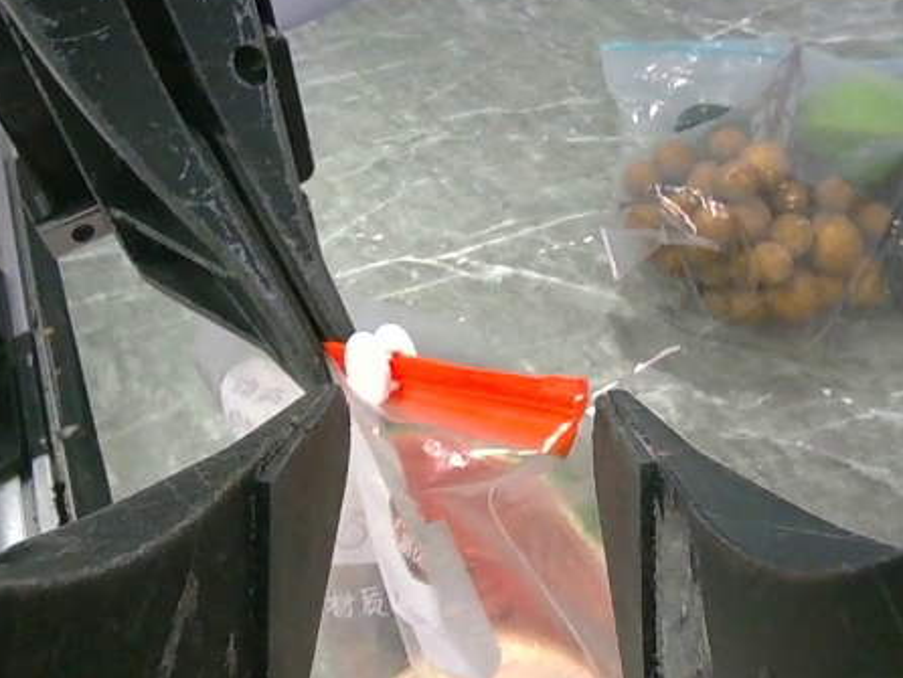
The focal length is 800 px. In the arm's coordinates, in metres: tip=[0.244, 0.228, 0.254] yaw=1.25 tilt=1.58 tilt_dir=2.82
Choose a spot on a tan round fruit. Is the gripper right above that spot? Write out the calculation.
Tan round fruit: at (839, 243)
Where the gripper would land: (484, 393)
Gap right in the picture ≈ 0.143 m
Gap up in the picture ≈ 0.197 m
Picture right, in the arm's axes = (cos(yaw), sin(yaw)) = (cos(1.25), sin(1.25)) = (0.315, 0.949)
Picture up, in the arm's axes = (-sin(yaw), cos(yaw)) = (-0.949, 0.315)
Move = gap right · picture right + gap up · picture up = 0.143 · (0.315, 0.949) + 0.197 · (-0.949, 0.315) = (-0.142, 0.198) m
Goal = tip + move = (0.244, 0.228) + (-0.142, 0.198) = (0.102, 0.426) m
Distance to move = √((-0.142)² + 0.198²) = 0.244 m
Lined up (within 0.02 m)? 0.244 ≥ 0.02, so no
